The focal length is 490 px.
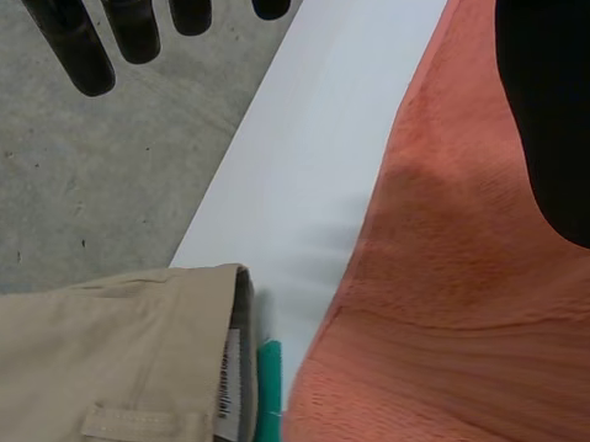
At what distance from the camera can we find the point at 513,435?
16.4 cm

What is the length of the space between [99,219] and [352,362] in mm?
403

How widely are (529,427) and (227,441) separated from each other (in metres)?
0.14

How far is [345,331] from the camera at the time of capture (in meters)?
0.25

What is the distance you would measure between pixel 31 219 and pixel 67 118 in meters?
0.12

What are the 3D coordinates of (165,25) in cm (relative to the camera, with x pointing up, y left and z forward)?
(23.9, 15.8, 57.6)

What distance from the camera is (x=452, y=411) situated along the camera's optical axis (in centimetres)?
18.6

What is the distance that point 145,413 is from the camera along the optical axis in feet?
0.70

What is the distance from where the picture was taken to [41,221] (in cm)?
51.7

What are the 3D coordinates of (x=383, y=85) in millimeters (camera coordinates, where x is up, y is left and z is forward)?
(98, -64, 347)

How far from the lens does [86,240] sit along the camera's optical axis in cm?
54.0

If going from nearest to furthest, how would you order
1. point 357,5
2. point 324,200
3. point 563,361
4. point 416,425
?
point 563,361 < point 416,425 < point 324,200 < point 357,5

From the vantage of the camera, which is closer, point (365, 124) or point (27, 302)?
point (27, 302)

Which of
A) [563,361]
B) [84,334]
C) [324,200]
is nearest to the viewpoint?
[563,361]

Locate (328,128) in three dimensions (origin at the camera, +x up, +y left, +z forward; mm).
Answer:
(75, -27, 389)

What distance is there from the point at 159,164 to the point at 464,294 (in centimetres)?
45.2

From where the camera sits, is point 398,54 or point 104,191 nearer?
point 398,54

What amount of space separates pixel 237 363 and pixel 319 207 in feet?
0.40

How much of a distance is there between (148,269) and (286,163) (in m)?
0.25

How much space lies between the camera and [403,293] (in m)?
0.23

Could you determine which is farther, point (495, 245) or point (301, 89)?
point (301, 89)

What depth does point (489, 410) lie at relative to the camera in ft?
0.57

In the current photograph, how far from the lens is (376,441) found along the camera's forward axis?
0.680 feet
